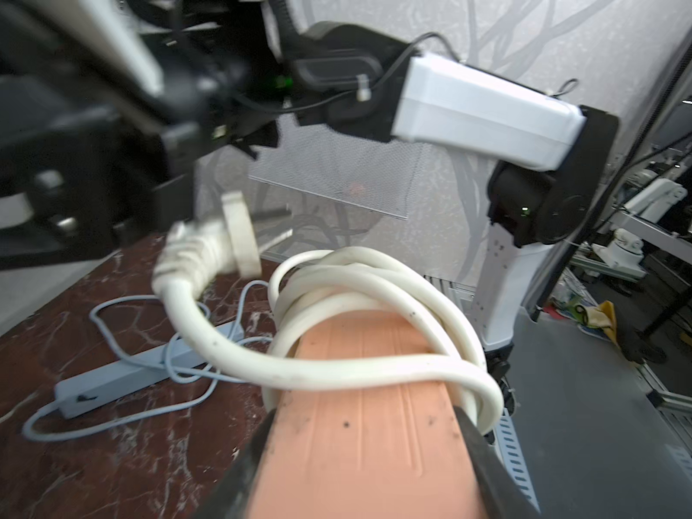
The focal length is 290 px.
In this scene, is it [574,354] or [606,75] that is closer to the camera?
[606,75]

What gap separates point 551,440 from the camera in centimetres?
49.7

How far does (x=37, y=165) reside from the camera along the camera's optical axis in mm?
105

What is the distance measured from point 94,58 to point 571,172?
0.343 m

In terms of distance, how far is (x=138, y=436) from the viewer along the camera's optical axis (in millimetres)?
406

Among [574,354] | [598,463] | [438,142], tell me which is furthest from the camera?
[574,354]

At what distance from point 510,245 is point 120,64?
364 millimetres

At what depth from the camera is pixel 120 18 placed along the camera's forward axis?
0.401 feet

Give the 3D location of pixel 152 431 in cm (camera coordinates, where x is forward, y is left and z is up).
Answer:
(41.3, 26.0, -21.8)

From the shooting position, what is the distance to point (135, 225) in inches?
5.56

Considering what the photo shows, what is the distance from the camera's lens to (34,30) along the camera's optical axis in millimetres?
112

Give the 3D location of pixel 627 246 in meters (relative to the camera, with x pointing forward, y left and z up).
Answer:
(1.068, -1.117, 0.047)

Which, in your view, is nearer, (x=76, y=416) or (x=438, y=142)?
(x=438, y=142)

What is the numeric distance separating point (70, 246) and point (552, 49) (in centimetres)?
73.7

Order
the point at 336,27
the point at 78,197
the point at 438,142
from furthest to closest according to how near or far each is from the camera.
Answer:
1. the point at 438,142
2. the point at 336,27
3. the point at 78,197

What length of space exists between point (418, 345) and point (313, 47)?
6.45 inches

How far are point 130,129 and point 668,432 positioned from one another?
94.8cm

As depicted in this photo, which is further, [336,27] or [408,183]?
[408,183]

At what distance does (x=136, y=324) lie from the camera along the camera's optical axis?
1.757 ft

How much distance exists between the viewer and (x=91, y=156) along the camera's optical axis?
4.41 inches

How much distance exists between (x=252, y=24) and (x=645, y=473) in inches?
32.37

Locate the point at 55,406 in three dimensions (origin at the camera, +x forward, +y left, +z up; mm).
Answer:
(393, 363, -173)

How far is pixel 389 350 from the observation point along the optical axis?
101mm
